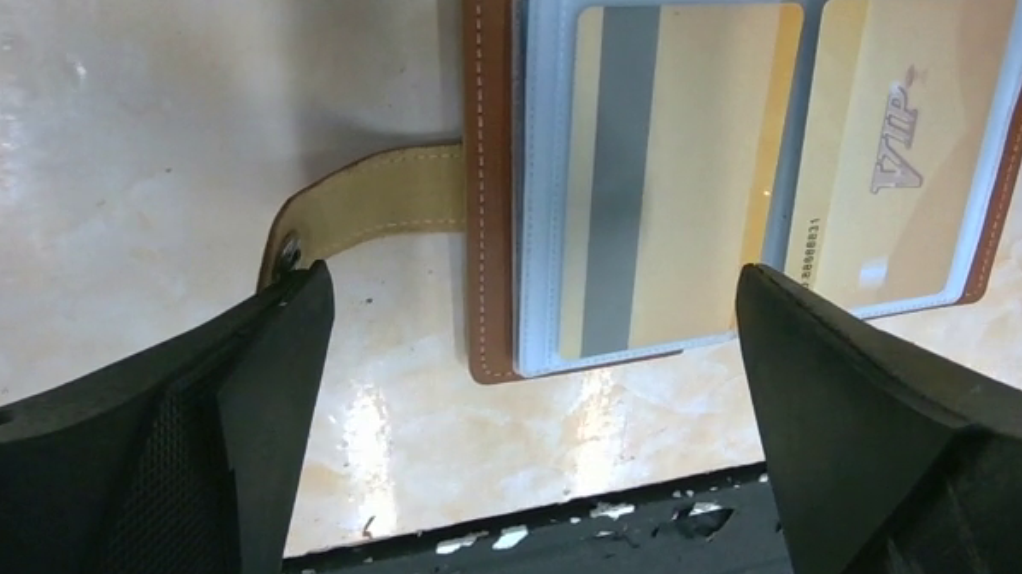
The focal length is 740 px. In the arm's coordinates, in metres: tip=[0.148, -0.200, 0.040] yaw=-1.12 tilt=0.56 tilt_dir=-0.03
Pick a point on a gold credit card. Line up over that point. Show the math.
Gold credit card: at (910, 46)
Where the gripper would land: (505, 240)
Gap right in the image ≈ 0.099 m
Gap up in the image ≈ 0.040 m
Image right, in the arm's axes = (cos(yaw), sin(yaw)) = (cos(-1.12), sin(-1.12)) = (0.436, -0.900)
Image up, in the arm's axes = (-sin(yaw), cos(yaw)) = (0.900, 0.436)
Move = gap right × image right + gap up × image up = 0.099 × (0.436, -0.900) + 0.040 × (0.900, 0.436) = (0.079, -0.072) m
New position = tip + move = (0.148, -0.200) + (0.079, -0.072) = (0.227, -0.272) m
Distance to move = √(0.079² + (-0.072)²) = 0.107 m
Lined up before the move (within 0.02 m)? 0.107 ≥ 0.02, so no
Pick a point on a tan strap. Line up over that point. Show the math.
Tan strap: at (395, 195)
Where the gripper would land: (505, 240)
Gap right in the image ≈ -0.023 m
Gap up in the image ≈ 0.010 m
Image right, in the arm's axes = (cos(yaw), sin(yaw)) = (cos(-1.12), sin(-1.12)) = (0.436, -0.900)
Image up, in the arm's axes = (-sin(yaw), cos(yaw)) = (0.900, 0.436)
Move = gap right × image right + gap up × image up = -0.023 × (0.436, -0.900) + 0.010 × (0.900, 0.436) = (-0.001, 0.025) m
New position = tip + move = (0.148, -0.200) + (-0.001, 0.025) = (0.147, -0.175) m
Distance to move = √((-0.001)² + 0.025²) = 0.025 m
Lined up before the move (within 0.02 m)? 0.025 ≥ 0.02, so no
